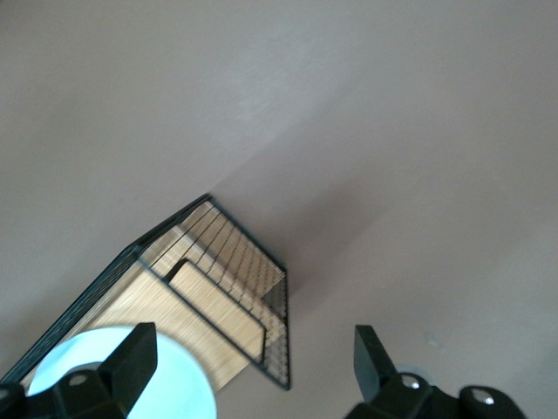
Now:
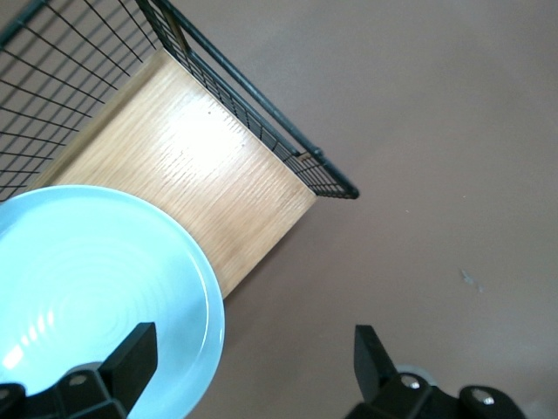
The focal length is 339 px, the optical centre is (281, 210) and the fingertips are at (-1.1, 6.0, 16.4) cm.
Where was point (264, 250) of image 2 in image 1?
[245, 364]
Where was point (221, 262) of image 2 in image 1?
[216, 368]
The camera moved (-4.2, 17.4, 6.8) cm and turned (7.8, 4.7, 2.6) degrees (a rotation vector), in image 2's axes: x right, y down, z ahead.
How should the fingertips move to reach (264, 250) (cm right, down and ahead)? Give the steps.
In image 1: (245, 364)
Lens distortion: small
Corrected for the turn = (245, 364) rotated by (-7.8, -4.7, -2.6) degrees = (221, 428)
Disparity in y = 428 − 250 = 178 px
Pixels from centre = 428 − 210 = 218 px
Depth = (focal length × move down − pixels from centre × move ahead) / disparity = (339 × 17.4 − 218 × 6.8) / 178 = (5898.6 − 1482.4) / 178 = 4416.2 / 178 = 24.8 cm
Right of the camera = (x − centre x) × depth / focal length = (264 − 281) × 24.8 / 339 = -1.2 cm
Down from the camera = (y − centre y) × depth / focal length = (250 − 210) × 24.8 / 339 = 2.9 cm
From the fingertips = (right, down, depth) − fingertips = (-1.2, 2.9, 24.8) − (-1.1, 6.0, 16.4) = (-0.1, -3.1, 8.4) cm
Between the fingers? no
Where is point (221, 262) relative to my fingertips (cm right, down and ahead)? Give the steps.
In image 1: (216, 368)
Lens distortion: small
Corrected for the turn = (216, 368) rotated by (-7.8, -4.7, -2.6) degrees = (189, 436)
Disparity in y = 436 − 262 = 174 px
Pixels from centre = 436 − 210 = 226 px
Depth = (focal length × move down − pixels from centre × move ahead) / disparity = (339 × 17.4 − 226 × 6.8) / 174 = (5898.6 − 1536.8) / 174 = 4361.8 / 174 = 25.1 cm
Right of the camera = (x − centre x) × depth / focal length = (221 − 281) × 25.1 / 339 = -4.4 cm
Down from the camera = (y − centre y) × depth / focal length = (262 − 210) × 25.1 / 339 = 3.9 cm
From the fingertips = (right, down, depth) − fingertips = (-4.4, 3.9, 25.1) − (-1.1, 6.0, 16.4) = (-3.3, -2.1, 8.7) cm
Between the fingers? no
